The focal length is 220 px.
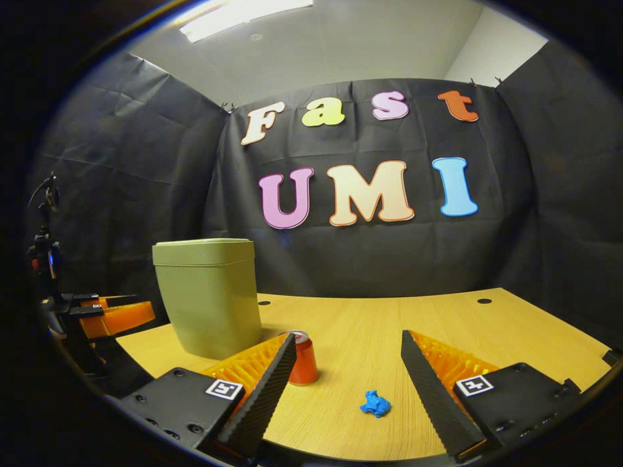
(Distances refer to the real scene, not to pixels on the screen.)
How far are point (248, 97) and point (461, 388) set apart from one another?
71.85 inches

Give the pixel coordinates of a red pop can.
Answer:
[303, 357]

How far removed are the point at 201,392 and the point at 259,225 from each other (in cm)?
106.6

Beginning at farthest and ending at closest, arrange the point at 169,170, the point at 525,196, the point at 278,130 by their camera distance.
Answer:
the point at 278,130
the point at 169,170
the point at 525,196

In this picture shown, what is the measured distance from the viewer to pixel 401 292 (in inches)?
32.24

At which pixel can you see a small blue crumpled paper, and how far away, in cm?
(375, 404), 20.1 cm

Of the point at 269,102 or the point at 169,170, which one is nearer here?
the point at 169,170

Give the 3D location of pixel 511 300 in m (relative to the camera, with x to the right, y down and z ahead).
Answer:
(0.677, 0.246, 0.491)

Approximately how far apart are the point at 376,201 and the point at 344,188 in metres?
0.160

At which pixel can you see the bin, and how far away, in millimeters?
(209,294), 362 millimeters

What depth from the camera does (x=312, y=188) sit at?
3.279 feet

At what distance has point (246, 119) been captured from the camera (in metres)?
1.234

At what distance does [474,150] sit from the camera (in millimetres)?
733

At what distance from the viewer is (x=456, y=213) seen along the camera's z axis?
2.457 ft

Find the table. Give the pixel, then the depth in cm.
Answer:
(442, 327), 44.9 cm

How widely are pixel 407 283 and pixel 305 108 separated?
1164mm

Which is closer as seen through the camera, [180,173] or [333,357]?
[333,357]

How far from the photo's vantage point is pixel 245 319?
1.394 ft

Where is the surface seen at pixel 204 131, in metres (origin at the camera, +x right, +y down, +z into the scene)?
(-0.690, -0.729, 1.133)

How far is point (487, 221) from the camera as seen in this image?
0.691 metres

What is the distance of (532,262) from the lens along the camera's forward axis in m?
0.592
